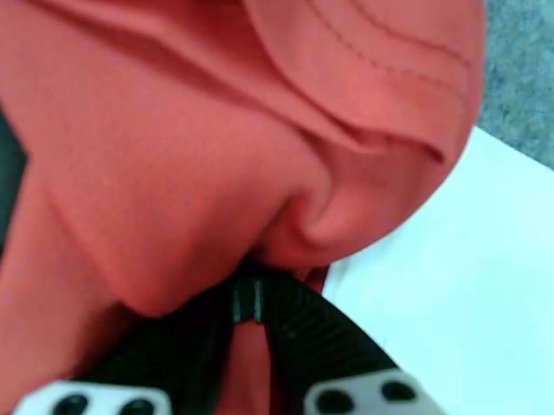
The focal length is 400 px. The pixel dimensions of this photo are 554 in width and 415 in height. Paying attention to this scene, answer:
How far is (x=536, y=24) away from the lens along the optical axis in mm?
153

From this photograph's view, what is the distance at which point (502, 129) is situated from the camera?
0.157m

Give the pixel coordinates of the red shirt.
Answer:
(173, 154)

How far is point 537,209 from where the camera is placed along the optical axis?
13.8 centimetres

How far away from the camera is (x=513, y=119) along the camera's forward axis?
0.516ft

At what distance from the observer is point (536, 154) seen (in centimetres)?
16.0

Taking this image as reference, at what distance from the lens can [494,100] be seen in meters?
0.156

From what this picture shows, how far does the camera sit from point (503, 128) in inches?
6.19

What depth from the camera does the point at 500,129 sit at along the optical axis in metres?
0.157
